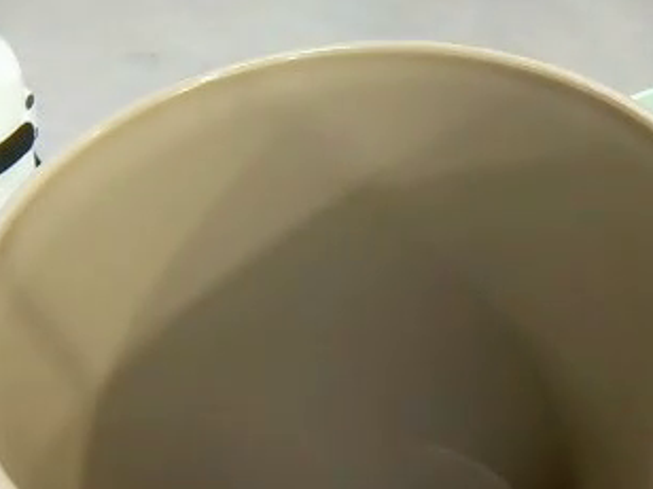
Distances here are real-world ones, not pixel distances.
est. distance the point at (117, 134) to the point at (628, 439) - 8.7 cm.
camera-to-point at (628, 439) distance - 10.7 cm.
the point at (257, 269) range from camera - 12.7 cm.
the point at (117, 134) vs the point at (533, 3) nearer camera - The point at (117, 134).
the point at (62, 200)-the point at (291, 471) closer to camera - The point at (62, 200).
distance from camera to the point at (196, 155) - 11.3 cm.
